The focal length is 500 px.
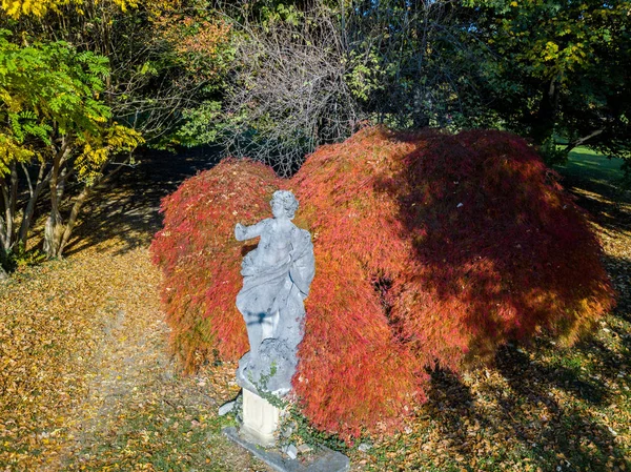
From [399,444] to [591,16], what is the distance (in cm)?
902

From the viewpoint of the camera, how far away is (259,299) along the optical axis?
4961 millimetres

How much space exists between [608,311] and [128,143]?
9.22 metres

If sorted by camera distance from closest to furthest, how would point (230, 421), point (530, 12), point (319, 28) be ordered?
point (230, 421), point (530, 12), point (319, 28)

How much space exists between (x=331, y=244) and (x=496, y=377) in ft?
10.2

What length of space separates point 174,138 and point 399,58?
5673mm

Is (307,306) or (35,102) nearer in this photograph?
(307,306)

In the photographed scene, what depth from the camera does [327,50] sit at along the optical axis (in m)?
10.3

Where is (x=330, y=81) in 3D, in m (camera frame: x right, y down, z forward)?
(0.32, -3.21, 10.30)

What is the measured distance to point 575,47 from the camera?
9.44m

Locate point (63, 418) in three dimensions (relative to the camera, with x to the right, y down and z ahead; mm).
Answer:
(-3057, 2221, 6016)

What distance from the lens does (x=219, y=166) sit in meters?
8.95

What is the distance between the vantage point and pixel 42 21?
940cm

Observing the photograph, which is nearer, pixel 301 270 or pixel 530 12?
pixel 301 270

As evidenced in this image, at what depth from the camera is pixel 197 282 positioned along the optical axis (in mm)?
6852

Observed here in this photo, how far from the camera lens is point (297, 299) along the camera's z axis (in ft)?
16.4

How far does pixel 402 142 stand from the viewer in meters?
7.02

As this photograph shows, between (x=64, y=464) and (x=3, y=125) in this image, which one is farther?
(x=3, y=125)

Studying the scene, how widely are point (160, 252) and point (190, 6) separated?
6.13 metres

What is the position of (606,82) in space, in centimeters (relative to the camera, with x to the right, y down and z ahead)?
(605, -319, 1030)

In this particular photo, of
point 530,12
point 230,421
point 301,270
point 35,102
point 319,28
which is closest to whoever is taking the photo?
point 301,270

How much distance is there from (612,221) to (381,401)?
10930mm

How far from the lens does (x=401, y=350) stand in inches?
229
